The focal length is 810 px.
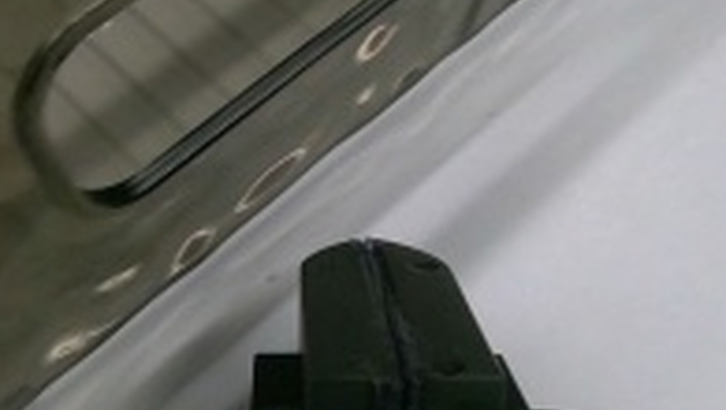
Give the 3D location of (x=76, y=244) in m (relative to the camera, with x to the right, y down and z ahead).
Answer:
(-0.036, 0.005, 0.099)

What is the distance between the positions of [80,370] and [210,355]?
0.81 inches

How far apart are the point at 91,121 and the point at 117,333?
40mm

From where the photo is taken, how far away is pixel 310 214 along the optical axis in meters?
0.14

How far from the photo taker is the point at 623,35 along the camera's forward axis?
157 mm

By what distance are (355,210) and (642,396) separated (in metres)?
0.05

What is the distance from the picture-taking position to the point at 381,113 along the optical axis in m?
0.15

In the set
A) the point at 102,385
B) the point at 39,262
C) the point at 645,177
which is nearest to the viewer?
the point at 39,262

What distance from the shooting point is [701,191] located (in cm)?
14.1

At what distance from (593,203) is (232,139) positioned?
6.4 cm

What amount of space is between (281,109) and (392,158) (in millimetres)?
33

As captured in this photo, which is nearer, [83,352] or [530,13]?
[83,352]

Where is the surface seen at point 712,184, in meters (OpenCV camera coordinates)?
(0.059, -0.003, 0.142)

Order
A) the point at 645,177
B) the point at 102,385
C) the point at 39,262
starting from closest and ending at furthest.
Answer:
1. the point at 39,262
2. the point at 102,385
3. the point at 645,177

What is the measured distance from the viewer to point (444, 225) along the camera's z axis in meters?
0.14

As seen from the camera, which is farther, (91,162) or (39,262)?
(91,162)

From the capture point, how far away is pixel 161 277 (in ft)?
0.41

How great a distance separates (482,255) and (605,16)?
0.06 m

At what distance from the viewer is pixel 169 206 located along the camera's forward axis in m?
0.11

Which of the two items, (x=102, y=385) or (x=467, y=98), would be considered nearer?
(x=102, y=385)

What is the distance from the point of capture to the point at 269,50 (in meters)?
0.15

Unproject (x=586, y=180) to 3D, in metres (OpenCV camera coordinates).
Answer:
(0.038, -0.004, 0.142)

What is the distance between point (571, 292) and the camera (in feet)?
0.43
